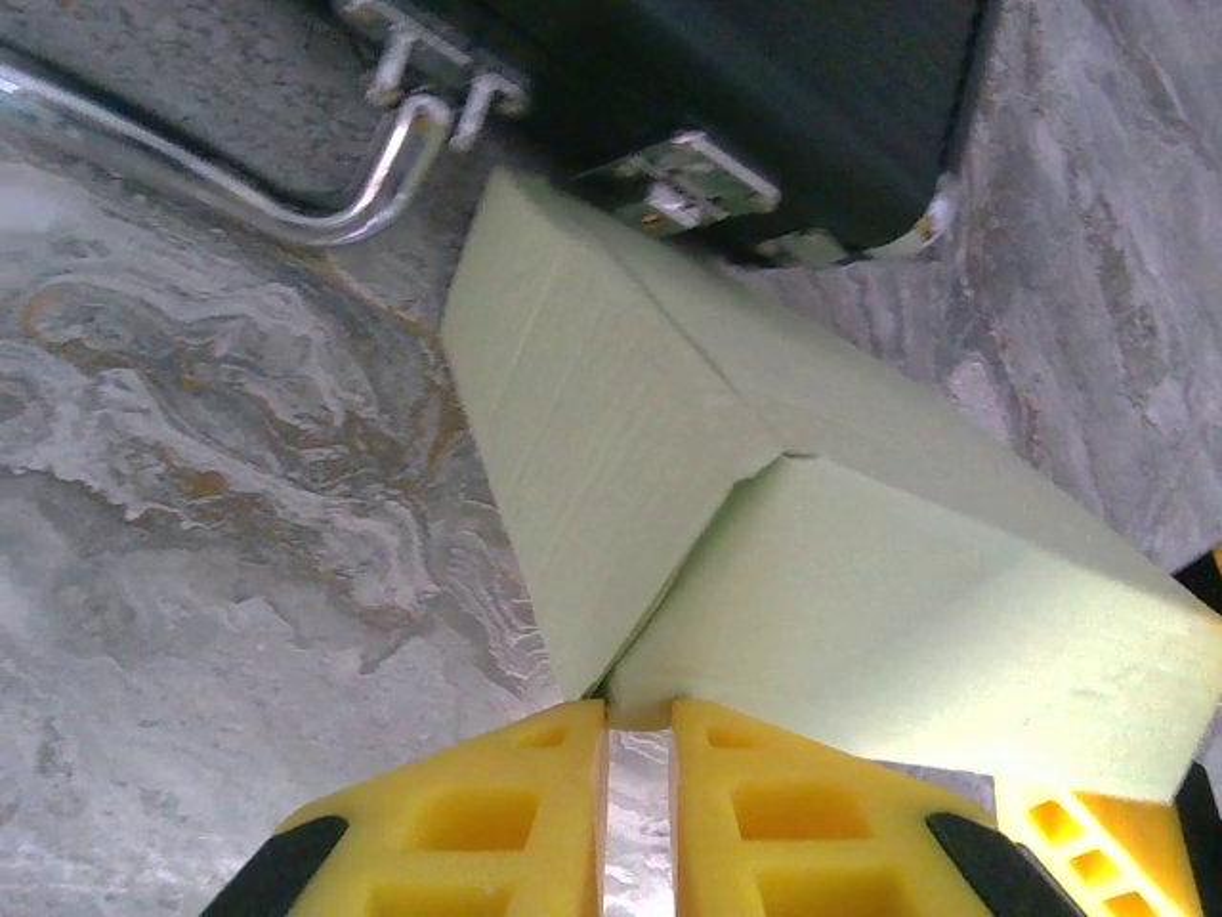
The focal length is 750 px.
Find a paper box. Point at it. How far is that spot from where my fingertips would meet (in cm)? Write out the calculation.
Where the fingertips would meet: pixel (630, 741), depth ~ 9.3 cm
Paper box: pixel (757, 524), depth ~ 8.3 cm
Forward = object depth - fingertip depth = 8.3 - 9.3 = -1.0 cm
Right of the fingertips ~ 1.4 cm
Down from the fingertips ~ -2.8 cm
Total distance = sqrt(forward**2 + right**2 + down**2) = sqrt((-1.0)**2 + 1.4**2 + (-2.8)**2) = 3.3 cm
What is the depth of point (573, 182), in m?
0.152
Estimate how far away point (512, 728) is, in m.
0.081
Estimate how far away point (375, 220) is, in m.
0.149
